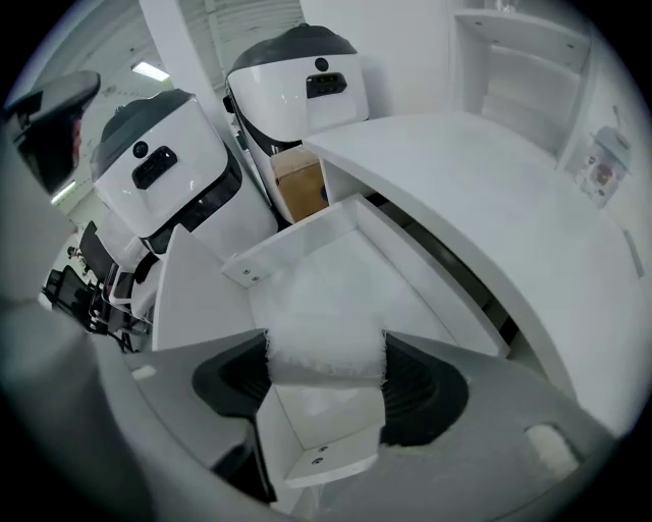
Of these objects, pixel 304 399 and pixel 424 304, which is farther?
pixel 424 304

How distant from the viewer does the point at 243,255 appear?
25.9cm

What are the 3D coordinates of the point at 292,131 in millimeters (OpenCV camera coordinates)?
(-116, -440, 441)

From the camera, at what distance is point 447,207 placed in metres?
0.08

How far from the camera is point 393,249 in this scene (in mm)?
247

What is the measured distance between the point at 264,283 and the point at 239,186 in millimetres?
481

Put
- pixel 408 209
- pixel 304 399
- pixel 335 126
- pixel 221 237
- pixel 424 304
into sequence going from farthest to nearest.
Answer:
pixel 221 237 > pixel 335 126 > pixel 424 304 > pixel 304 399 > pixel 408 209

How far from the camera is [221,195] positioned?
503 millimetres

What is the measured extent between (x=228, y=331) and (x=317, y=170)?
0.36 metres

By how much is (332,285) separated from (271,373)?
0.21 meters

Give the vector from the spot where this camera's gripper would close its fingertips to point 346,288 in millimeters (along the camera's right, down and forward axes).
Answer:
(44, 2, 166)

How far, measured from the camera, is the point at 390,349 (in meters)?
0.07

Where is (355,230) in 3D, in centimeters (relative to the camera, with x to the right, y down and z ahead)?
(6.3, -5.8, 33.2)

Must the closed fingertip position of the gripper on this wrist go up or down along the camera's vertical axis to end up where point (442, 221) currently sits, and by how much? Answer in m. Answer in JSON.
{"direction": "up", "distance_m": 0.073}

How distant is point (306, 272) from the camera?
305 millimetres

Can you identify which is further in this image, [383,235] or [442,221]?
[383,235]

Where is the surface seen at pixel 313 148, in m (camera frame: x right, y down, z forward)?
(-0.017, -0.146, 0.181)

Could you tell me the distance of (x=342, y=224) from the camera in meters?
0.31

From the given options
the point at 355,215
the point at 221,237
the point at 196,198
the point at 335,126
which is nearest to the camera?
the point at 355,215

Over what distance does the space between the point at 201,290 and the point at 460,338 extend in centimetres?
37.6

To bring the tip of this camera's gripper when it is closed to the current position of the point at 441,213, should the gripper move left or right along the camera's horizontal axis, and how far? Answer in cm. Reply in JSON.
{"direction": "right", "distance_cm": 7.3}

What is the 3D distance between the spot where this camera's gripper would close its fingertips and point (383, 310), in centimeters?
17.1

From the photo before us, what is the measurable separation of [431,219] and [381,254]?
21.5 centimetres

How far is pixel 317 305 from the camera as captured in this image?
26.7 centimetres

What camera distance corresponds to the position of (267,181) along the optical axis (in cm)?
72.5

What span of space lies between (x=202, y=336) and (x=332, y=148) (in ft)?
0.84

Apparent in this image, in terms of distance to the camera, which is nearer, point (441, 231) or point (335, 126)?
point (441, 231)
